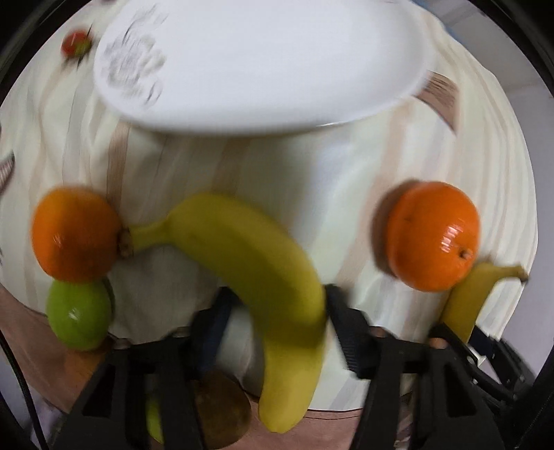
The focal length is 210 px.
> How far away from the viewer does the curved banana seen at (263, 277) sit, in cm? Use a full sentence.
The estimated depth of the curved banana seen at (263, 277) from the camera is 8.9 centimetres.
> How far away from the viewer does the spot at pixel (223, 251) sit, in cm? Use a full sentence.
The estimated depth of the spot at pixel (223, 251) from the camera is 8.7 centimetres.
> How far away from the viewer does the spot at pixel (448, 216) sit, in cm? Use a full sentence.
The estimated depth of the spot at pixel (448, 216) from the camera is 7.4 centimetres.
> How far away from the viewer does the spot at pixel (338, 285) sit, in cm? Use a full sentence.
The estimated depth of the spot at pixel (338, 285) from the camera is 11.2 centimetres.
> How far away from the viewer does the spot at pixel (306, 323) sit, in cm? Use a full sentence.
The estimated depth of the spot at pixel (306, 323) from the camera is 9.4 centimetres.
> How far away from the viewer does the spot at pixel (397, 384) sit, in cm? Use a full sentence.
The estimated depth of the spot at pixel (397, 384) from the camera is 4.5 centimetres.
